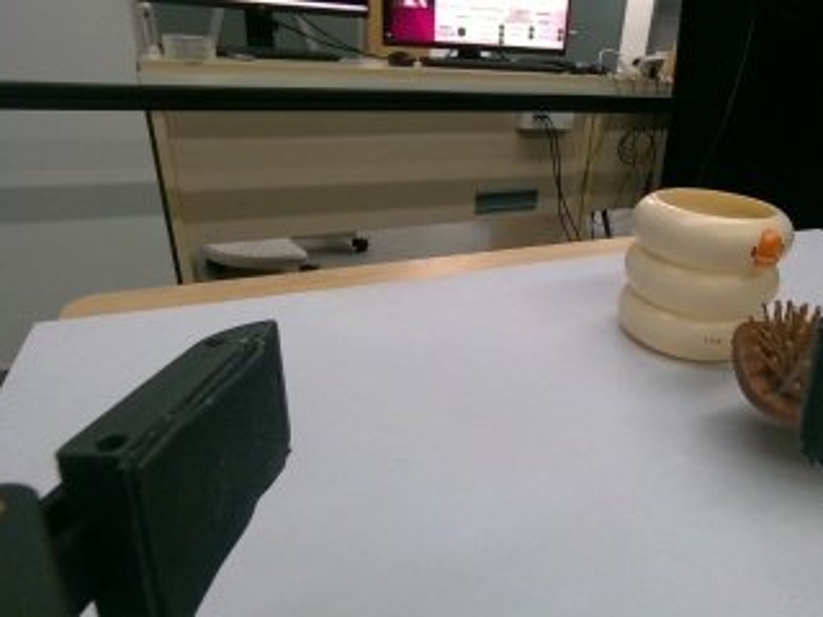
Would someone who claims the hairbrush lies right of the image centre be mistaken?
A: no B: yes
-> A: no
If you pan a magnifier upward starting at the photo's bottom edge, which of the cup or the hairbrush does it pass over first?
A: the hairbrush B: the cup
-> A: the hairbrush
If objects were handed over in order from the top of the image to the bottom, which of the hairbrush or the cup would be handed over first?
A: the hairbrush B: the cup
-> B: the cup
